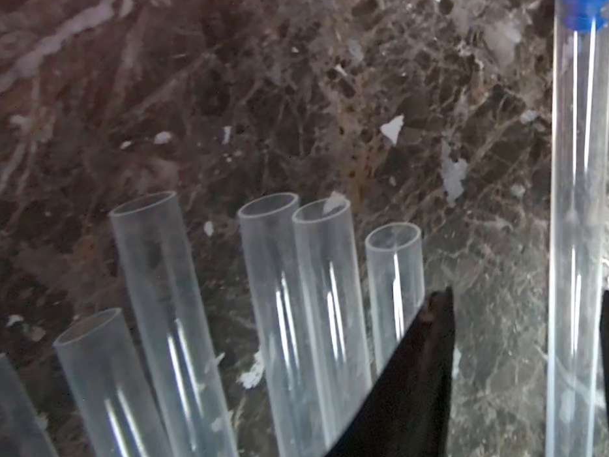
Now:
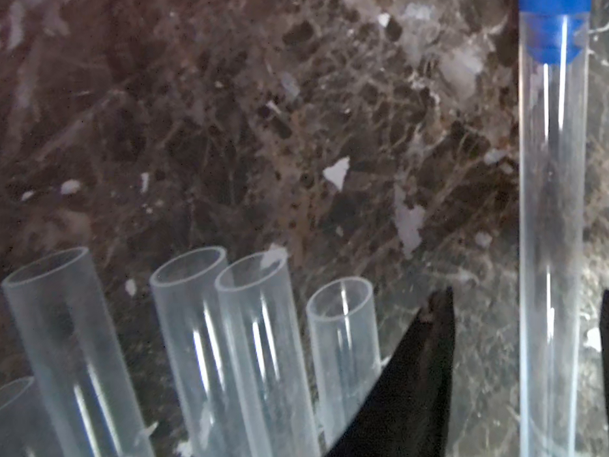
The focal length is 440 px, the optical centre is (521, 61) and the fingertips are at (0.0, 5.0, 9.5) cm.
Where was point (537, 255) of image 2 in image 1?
[565, 205]
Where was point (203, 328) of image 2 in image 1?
[275, 266]
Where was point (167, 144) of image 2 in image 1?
[248, 101]
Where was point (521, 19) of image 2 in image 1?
out of view
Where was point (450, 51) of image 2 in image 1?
[493, 24]
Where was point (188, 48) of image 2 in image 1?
[271, 18]
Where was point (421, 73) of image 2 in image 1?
[468, 42]
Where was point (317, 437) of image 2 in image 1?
[369, 366]
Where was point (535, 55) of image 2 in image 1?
[568, 23]
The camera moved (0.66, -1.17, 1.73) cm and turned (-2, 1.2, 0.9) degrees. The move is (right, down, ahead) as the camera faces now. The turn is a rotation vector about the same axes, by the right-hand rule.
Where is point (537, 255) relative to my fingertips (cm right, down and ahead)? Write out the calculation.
In image 1: (565, 205)
Lens distortion: small
With the camera's turn undone = (565, 205) rotated by (2, -1.2, -0.9) degrees = (557, 187)
Shift in y = 187 - 255 = -68 px
Pixels from centre = 187 - 61 = 126 px
Depth = (focal length * move down - pixels from centre * move ahead) / shift = (440 * (-1.17) - 126 * 1.73) / (-68) = (-514.8 - 217.98) / (-68) = -732.78 / (-68) = 10.8 cm
Right of the camera: about 0.4 cm
Down from the camera: about 4.5 cm
Offset = (right, down, depth) - fingertips = (0.4, 4.5, 10.8) - (0.0, 5.0, 9.5) = (0.4, -0.5, 1.3) cm
Between the fingers? maybe
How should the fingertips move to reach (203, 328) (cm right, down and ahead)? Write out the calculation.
In image 1: (275, 266)
Lens distortion: small
With the camera's turn undone = (275, 266) rotated by (2, -1.2, -0.9) degrees = (270, 254)
Shift in y = 254 - 328 = -74 px
Pixels from centre = 254 - 61 = 193 px
Depth = (focal length * move down - pixels from centre * move ahead) / shift = (440 * (-1.17) - 193 * 1.73) / (-74) = (-514.8 - 333.89) / (-74) = -848.69 / (-74) = 11.5 cm
Right of the camera: about -8.3 cm
Down from the camera: about 6.6 cm
Offset = (right, down, depth) - fingertips = (-8.3, 6.6, 11.5) - (0.0, 5.0, 9.5) = (-8.3, 1.6, 2.0) cm
Between the fingers? no
